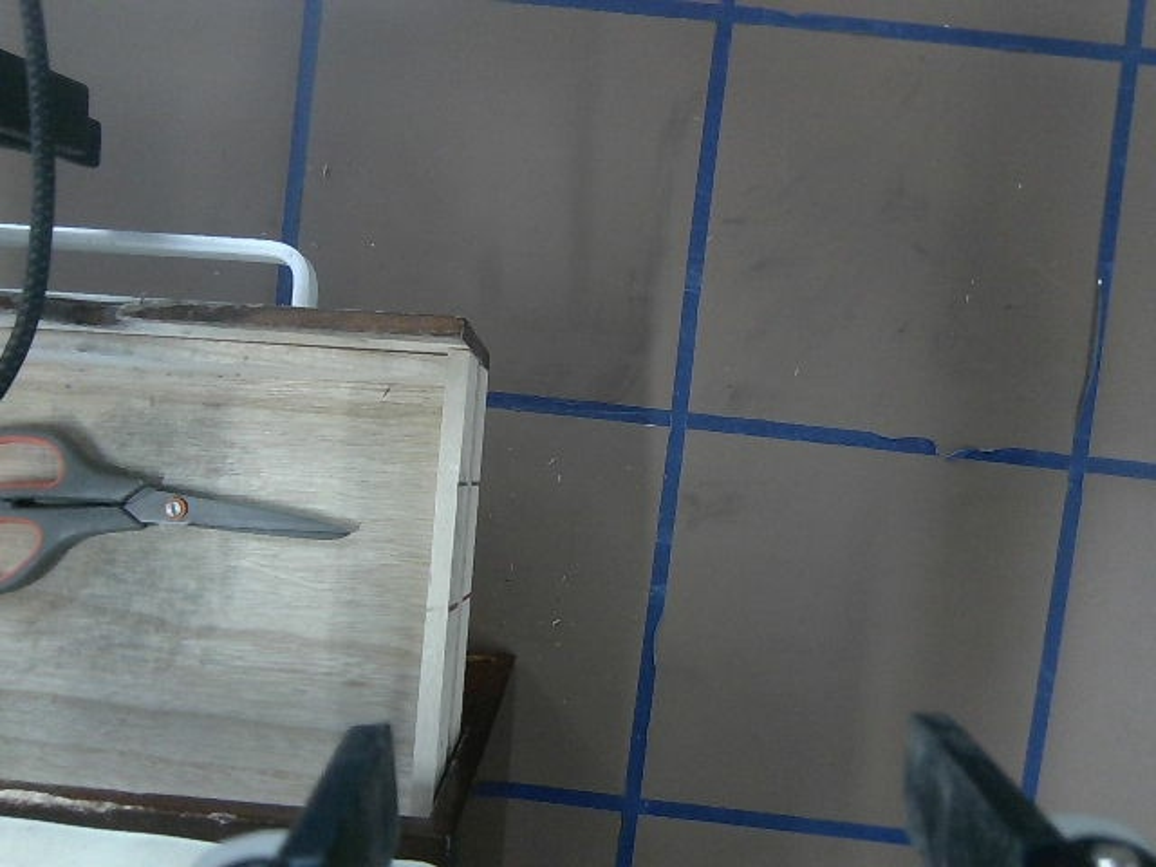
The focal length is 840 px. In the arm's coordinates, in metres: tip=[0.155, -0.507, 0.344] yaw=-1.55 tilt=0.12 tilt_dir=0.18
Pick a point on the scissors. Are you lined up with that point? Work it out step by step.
Scissors: at (62, 497)
Spot straight below the gripper: (618, 538)
Gap right in the picture ≈ -0.257 m
Gap up in the picture ≈ 0.038 m
Picture right, in the arm's axes = (cos(yaw), sin(yaw)) = (cos(-1.55), sin(-1.55)) = (0.021, -1.000)
Picture up, in the arm's axes = (-sin(yaw), cos(yaw)) = (1.000, 0.021)
Move = gap right * picture right + gap up * picture up = -0.257 * (0.021, -1.000) + 0.038 * (1.000, 0.021) = (0.033, 0.258) m
Goal = tip + move = (0.155, -0.507) + (0.033, 0.258) = (0.188, -0.249) m
Length of the move = sqrt(0.033^2 + 0.258^2) = 0.260 m
Lined up (within 0.02 m)? 0.260 >= 0.02, so no
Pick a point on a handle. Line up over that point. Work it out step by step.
Handle: at (38, 533)
Spot straight below the gripper: (618, 538)
Gap right in the picture ≈ -0.273 m
Gap up in the picture ≈ 0.022 m
Picture right, in the arm's axes = (cos(yaw), sin(yaw)) = (cos(-1.55), sin(-1.55)) = (0.021, -1.000)
Picture up, in the arm's axes = (-sin(yaw), cos(yaw)) = (1.000, 0.021)
Move = gap right * picture right + gap up * picture up = -0.273 * (0.021, -1.000) + 0.022 * (1.000, 0.021) = (0.016, 0.273) m
Goal = tip + move = (0.155, -0.507) + (0.016, 0.273) = (0.171, -0.234) m
Length of the move = sqrt(0.016^2 + 0.273^2) = 0.273 m
Lined up before the move (within 0.02 m)? 0.273 >= 0.02, so no
